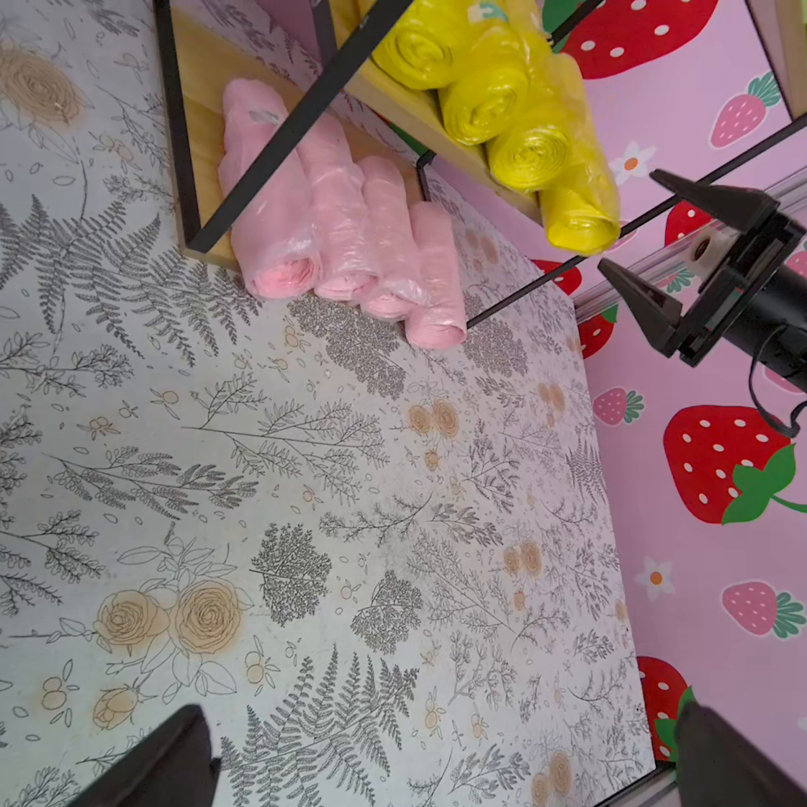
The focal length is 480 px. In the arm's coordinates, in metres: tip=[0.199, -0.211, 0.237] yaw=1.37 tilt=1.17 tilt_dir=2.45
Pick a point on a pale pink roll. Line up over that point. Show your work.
Pale pink roll: pixel (386, 196)
Going straight down, the gripper lands at: (103, 719)
Gap right in the image ≈ 0.091 m
Gap up in the image ≈ 0.383 m
Image right, in the arm's axes = (cos(yaw), sin(yaw)) = (cos(1.37), sin(1.37)) = (0.199, 0.980)
Image up, in the arm's axes = (-sin(yaw), cos(yaw)) = (-0.980, 0.199)
Move = gap right × image right + gap up × image up = 0.091 × (0.199, 0.980) + 0.383 × (-0.980, 0.199) = (-0.357, 0.165) m
Target = tip + move = (0.199, -0.211) + (-0.357, 0.165) = (-0.158, -0.046) m
Length of the move = √((-0.357)² + 0.165²) = 0.393 m
Lined up before the move (within 0.02 m)? 0.393 ≥ 0.02, so no
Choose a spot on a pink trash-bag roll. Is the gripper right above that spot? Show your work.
Pink trash-bag roll: pixel (434, 325)
Going straight down, the gripper lands at: (103, 719)
Gap right in the image ≈ 0.172 m
Gap up in the image ≈ 0.305 m
Image right, in the arm's axes = (cos(yaw), sin(yaw)) = (cos(1.37), sin(1.37)) = (0.199, 0.980)
Image up, in the arm's axes = (-sin(yaw), cos(yaw)) = (-0.980, 0.199)
Move = gap right × image right + gap up × image up = 0.172 × (0.199, 0.980) + 0.305 × (-0.980, 0.199) = (-0.265, 0.229) m
Target = tip + move = (0.199, -0.211) + (-0.265, 0.229) = (-0.066, 0.018) m
Length of the move = √((-0.265)² + 0.229²) = 0.350 m
Lined up (within 0.02 m)? 0.350 ≥ 0.02, so no
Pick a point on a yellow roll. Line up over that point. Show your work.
Yellow roll: pixel (481, 100)
Going straight down, the gripper lands at: (103, 719)
Gap right in the image ≈ 0.045 m
Gap up in the image ≈ 0.280 m
Image right, in the arm's axes = (cos(yaw), sin(yaw)) = (cos(1.37), sin(1.37)) = (0.199, 0.980)
Image up, in the arm's axes = (-sin(yaw), cos(yaw)) = (-0.980, 0.199)
Move = gap right × image right + gap up × image up = 0.045 × (0.199, 0.980) + 0.280 × (-0.980, 0.199) = (-0.265, 0.100) m
Target = tip + move = (0.199, -0.211) + (-0.265, 0.100) = (-0.066, -0.111) m
Length of the move = √((-0.265)² + 0.100²) = 0.283 m
Lined up before the move (within 0.02 m)? 0.283 ≥ 0.02, so no
